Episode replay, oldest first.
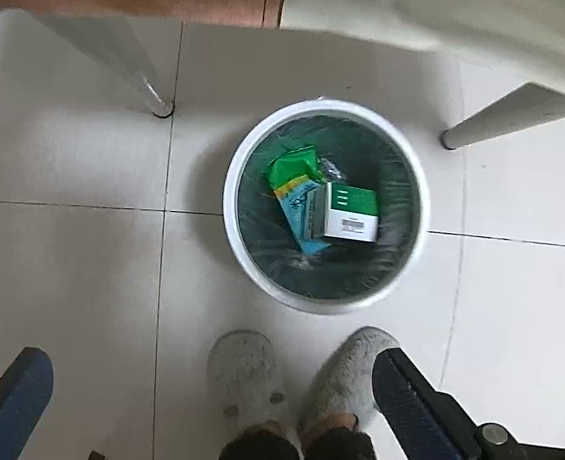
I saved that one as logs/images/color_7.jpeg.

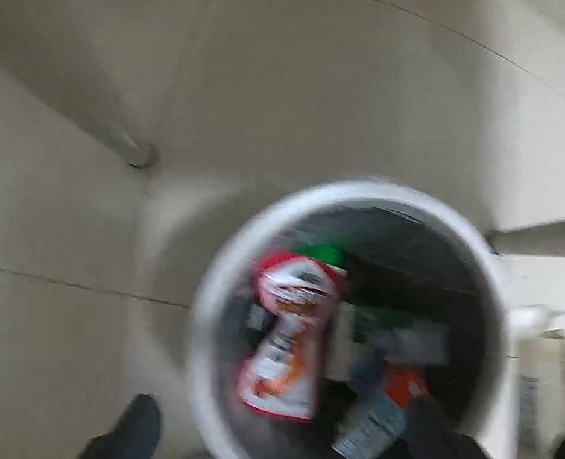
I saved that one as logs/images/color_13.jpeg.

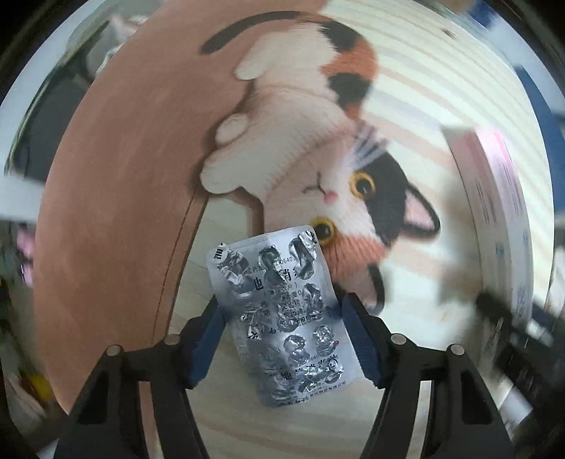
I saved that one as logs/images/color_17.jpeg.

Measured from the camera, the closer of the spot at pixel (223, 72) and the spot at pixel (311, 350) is the spot at pixel (311, 350).
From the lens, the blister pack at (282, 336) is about 4.4 inches away.
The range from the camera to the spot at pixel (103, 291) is 5.5 inches.
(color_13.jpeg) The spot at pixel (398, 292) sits 15.5 inches from the camera.
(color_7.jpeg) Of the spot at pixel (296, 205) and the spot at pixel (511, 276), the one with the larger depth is the spot at pixel (511, 276).
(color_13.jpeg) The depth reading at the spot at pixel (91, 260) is 19.9 inches.
